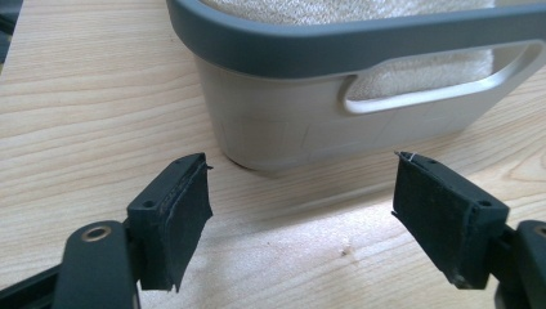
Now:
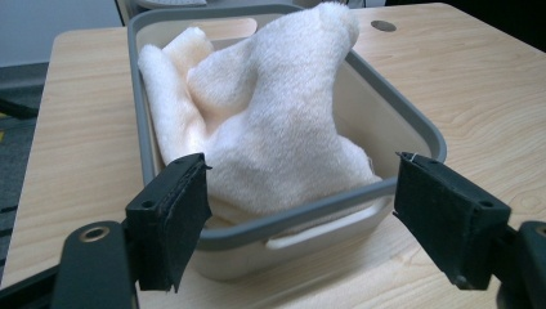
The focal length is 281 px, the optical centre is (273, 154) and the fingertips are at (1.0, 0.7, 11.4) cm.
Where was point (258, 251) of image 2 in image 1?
[326, 117]
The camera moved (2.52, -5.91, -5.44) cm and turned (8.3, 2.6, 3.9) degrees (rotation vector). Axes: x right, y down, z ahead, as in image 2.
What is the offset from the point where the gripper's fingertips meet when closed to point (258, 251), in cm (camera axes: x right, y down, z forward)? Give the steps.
Same point in image 1: (326, 117)
Lens distortion: small
Corrected for the turn = (326, 117) rotated by (-8.3, -2.6, -3.9) degrees = (311, 155)
Shift in y = 155 - 251 = -96 px
Pixels from centre = 155 - 154 = 1 px
Depth = (focal length · move down - pixels from centre · move ahead) / shift = (281 · (-5.91) - 1 · (-5.44)) / (-96) = (-1660.71 - (-5.44)) / (-96) = -1655.27 / (-96) = 17.2 cm
Right of the camera = (x - centre x) · depth / focal length = (258 - 273) · 17.2 / 281 = -0.9 cm
Down from the camera = (y - centre y) · depth / focal length = (251 - 154) · 17.2 / 281 = 5.9 cm
From the fingertips = (right, down, depth) - fingertips = (-0.9, 5.9, 17.2) - (1.0, 0.7, 11.4) = (-1.9, 5.2, 5.8) cm
Between the fingers? no
